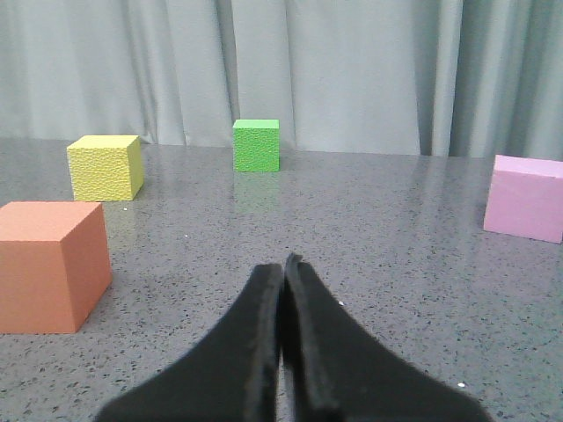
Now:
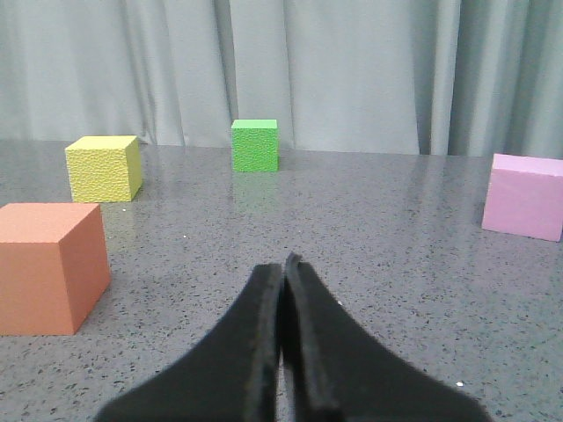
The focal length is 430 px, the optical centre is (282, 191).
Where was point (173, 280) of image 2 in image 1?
[175, 279]
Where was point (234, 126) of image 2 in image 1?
[235, 125]
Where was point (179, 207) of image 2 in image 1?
[181, 207]
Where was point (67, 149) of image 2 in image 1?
[68, 148]
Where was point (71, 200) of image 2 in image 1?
[73, 199]
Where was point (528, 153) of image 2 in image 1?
[529, 155]
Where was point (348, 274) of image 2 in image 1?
[350, 275]
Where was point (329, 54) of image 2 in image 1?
[331, 55]
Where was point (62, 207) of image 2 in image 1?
[63, 205]
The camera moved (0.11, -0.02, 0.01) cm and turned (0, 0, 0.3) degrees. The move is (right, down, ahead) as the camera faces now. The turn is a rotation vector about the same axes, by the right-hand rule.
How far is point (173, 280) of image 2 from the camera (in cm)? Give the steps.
In image 1: (175, 279)
Lens distortion: small
With the camera's turn undone = (175, 279) rotated by (0, 0, -0.3) degrees = (175, 280)
Shift in x = 175 - 173 = 2 px, too small to triangulate
Depth by eye ≈ 31.9 cm
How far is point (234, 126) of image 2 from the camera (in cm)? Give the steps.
In image 1: (235, 125)
Lens distortion: small
With the camera's turn undone = (235, 125) rotated by (0, 0, -0.3) degrees = (235, 125)
Shift in x = 235 - 234 = 1 px, too small to triangulate
Depth by eye ≈ 56.9 cm
